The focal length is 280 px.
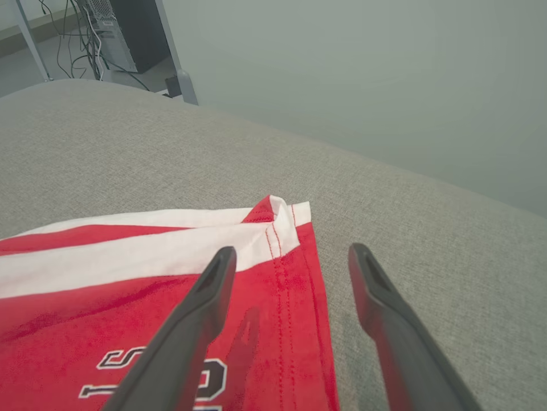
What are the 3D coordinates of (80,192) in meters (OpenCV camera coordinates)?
(-0.162, -0.011, 0.244)

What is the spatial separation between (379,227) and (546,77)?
1.022 ft

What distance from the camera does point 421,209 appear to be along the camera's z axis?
19.8 centimetres

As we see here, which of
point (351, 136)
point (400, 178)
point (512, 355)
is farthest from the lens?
point (351, 136)

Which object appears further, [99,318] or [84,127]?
[84,127]

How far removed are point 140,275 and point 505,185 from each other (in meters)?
0.534

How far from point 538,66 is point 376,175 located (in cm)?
26.3

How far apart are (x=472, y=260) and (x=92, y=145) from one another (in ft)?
1.147

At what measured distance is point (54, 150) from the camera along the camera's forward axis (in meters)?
0.300

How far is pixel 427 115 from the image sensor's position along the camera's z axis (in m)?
0.430

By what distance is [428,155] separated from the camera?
47.2cm

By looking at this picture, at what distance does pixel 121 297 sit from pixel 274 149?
0.176 metres

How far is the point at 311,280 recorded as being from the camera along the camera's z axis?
14.7 cm

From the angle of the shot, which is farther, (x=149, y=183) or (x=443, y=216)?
(x=149, y=183)

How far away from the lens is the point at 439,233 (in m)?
0.180

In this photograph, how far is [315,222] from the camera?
0.194 meters

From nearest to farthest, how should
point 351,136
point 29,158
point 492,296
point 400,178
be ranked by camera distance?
point 492,296
point 400,178
point 29,158
point 351,136

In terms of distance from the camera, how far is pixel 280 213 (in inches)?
7.48

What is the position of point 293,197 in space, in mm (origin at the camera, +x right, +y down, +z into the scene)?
(15, -6, 214)

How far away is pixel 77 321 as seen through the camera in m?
0.142

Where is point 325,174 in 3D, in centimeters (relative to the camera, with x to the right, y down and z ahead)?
(4.3, -2.6, 23.4)

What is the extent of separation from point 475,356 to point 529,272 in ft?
0.236

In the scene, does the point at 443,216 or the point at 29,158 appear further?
the point at 29,158
